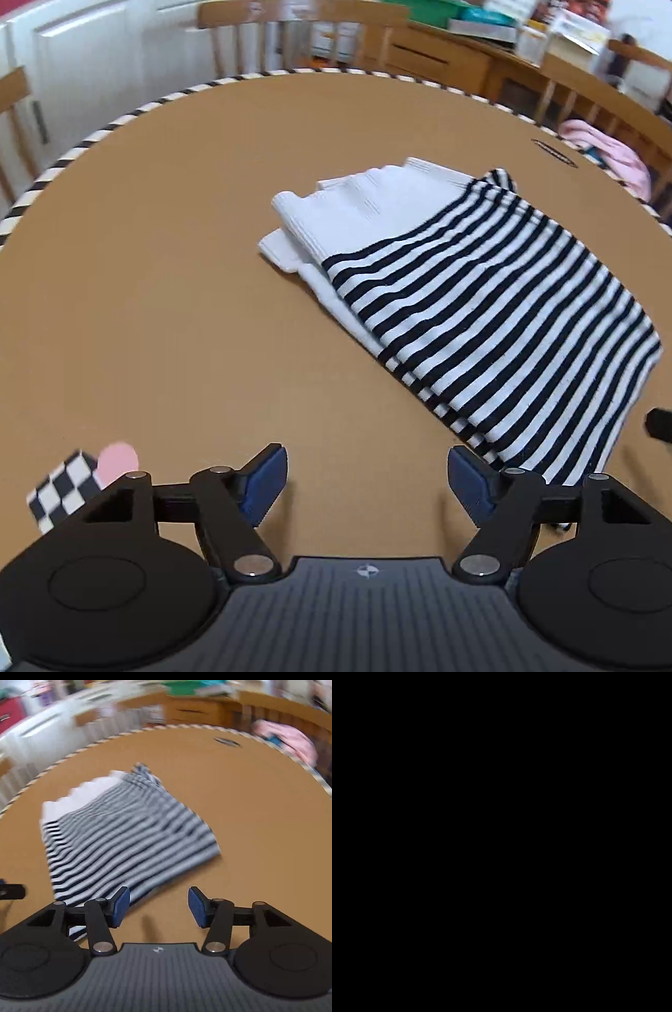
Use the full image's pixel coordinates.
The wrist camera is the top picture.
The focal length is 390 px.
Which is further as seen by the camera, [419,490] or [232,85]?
[232,85]

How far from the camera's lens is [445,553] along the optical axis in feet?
0.573

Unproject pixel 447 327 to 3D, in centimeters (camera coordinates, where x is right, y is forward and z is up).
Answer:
(7.4, 25.0, 0.6)

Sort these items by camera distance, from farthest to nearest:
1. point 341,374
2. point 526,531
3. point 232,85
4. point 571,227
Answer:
point 232,85 > point 571,227 > point 341,374 > point 526,531

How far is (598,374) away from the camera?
0.241 metres

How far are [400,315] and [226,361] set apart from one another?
115 mm

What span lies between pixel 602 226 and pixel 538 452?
0.355 meters

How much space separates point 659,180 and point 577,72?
297 mm

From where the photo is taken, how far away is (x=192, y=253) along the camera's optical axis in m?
0.288

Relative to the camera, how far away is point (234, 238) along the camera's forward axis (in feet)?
0.989

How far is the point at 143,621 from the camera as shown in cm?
4.0

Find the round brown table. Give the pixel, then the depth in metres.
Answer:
(131,288), 0.264 metres

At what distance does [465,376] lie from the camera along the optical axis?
0.751 ft

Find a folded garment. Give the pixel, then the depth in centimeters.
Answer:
[473,315], 25.9 centimeters

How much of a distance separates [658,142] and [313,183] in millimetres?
764

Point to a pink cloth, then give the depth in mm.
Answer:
(607, 154), 584 mm

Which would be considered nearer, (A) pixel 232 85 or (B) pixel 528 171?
(B) pixel 528 171

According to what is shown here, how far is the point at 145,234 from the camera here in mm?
300

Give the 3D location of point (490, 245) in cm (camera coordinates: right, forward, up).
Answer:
(13.1, 30.8, 8.0)

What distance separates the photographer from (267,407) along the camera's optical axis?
21.8 cm
